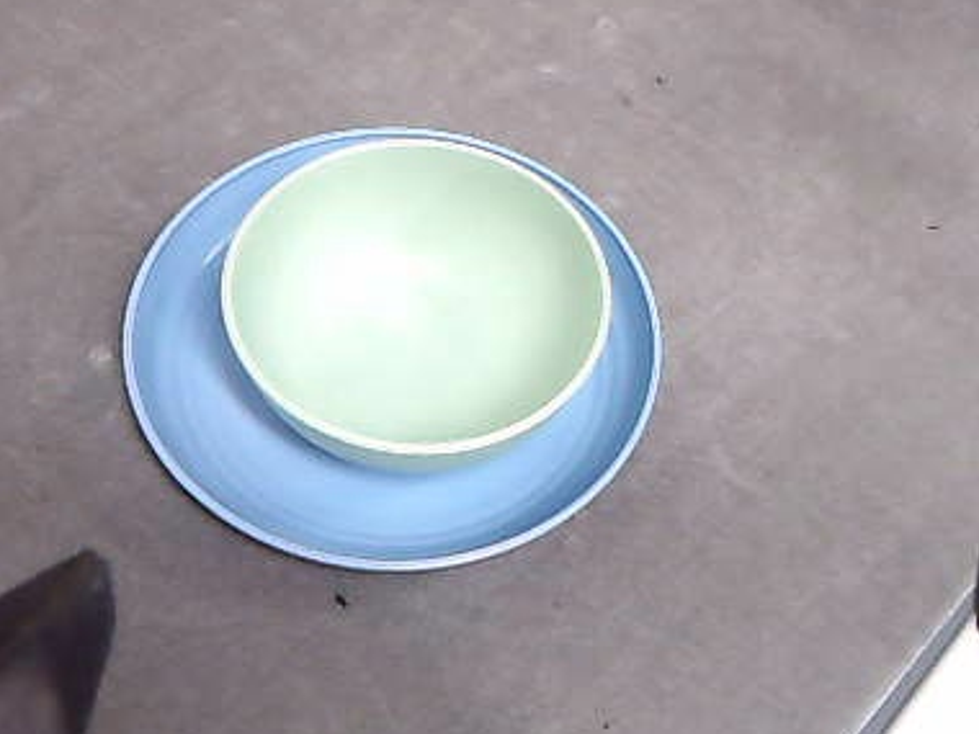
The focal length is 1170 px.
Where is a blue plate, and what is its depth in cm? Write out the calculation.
Pixel: (235, 457)
Endpoints: (124, 348), (660, 348)
Size in the image = 660 − 124 = 536 px
Actual size ≈ 20.1 cm
Distance = focal length × actual size ÷ size in the image = 1170 × 20.1 ÷ 536 = 43.9 cm
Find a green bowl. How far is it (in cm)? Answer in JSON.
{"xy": [413, 284], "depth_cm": 48.1}
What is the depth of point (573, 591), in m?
0.414
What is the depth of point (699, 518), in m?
0.436
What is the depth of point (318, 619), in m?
0.397
